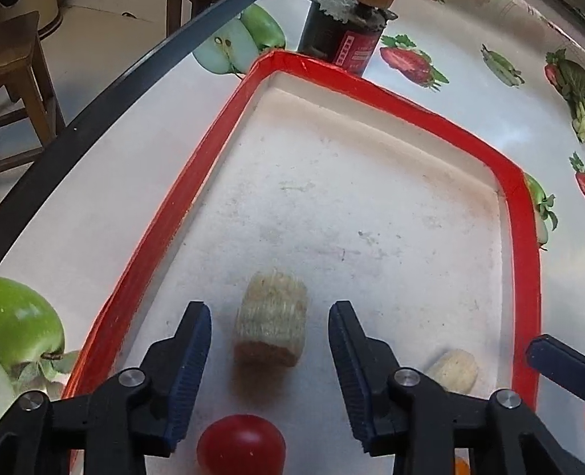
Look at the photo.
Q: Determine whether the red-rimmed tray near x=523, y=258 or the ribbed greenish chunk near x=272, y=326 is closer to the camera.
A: ribbed greenish chunk
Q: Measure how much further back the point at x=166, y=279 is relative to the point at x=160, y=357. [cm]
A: 6.4
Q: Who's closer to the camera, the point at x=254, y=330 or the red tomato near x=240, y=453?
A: red tomato near x=240, y=453
